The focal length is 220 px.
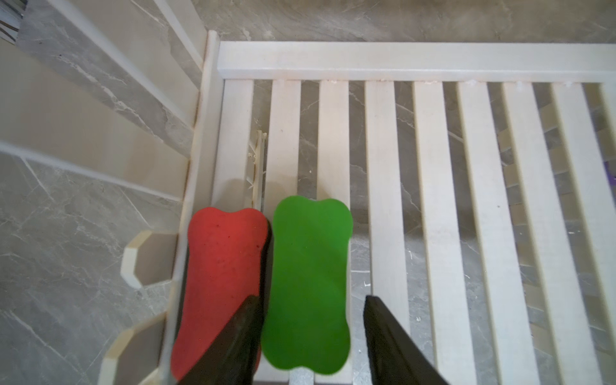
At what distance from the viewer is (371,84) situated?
143 millimetres

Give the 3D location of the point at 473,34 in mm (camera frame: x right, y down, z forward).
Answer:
(239, -208, 312)

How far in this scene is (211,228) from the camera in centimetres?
10.3

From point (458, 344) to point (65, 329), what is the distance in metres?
0.370

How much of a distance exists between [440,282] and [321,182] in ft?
0.267

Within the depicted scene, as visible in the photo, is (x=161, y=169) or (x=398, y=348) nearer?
(x=398, y=348)

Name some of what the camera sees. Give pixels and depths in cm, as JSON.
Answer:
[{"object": "shelf", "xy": [399, 63], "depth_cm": 13.9}, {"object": "red eraser", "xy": [220, 266], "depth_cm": 9.8}]

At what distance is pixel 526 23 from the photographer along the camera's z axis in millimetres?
315

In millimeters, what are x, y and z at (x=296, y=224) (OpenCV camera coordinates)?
(-6, 17, 102)

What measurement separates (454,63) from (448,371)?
0.538 ft

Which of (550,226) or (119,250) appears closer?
(550,226)

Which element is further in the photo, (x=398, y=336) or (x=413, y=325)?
(x=413, y=325)

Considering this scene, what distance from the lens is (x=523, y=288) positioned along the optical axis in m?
0.115

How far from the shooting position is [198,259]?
9.9 cm

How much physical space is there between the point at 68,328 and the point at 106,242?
0.290 feet

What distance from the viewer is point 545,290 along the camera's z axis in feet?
0.372

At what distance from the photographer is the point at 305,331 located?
0.294 ft

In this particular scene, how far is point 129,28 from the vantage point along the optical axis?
0.080 metres
